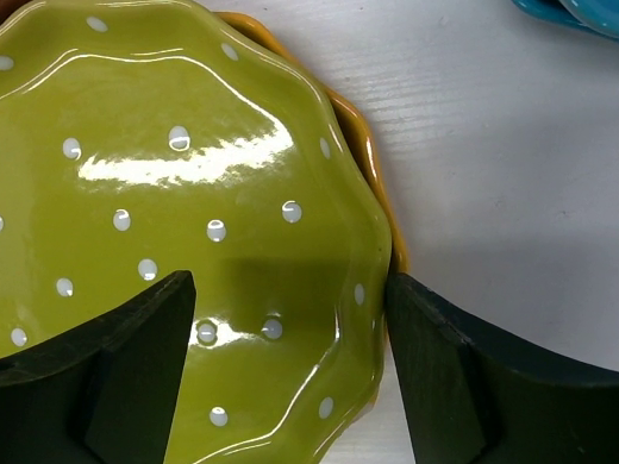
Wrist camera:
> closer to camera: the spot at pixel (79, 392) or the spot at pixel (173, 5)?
The spot at pixel (79, 392)
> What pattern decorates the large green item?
White polka dots.
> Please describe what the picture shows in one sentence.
A glossy olive-green plate with white dots and a wavy rim rests on top of an orange piece on a pale grey surface, with two dark gripper fingers in the foreground and part of a blue object at the upper right.
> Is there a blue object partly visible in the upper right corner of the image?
Yes, there is.
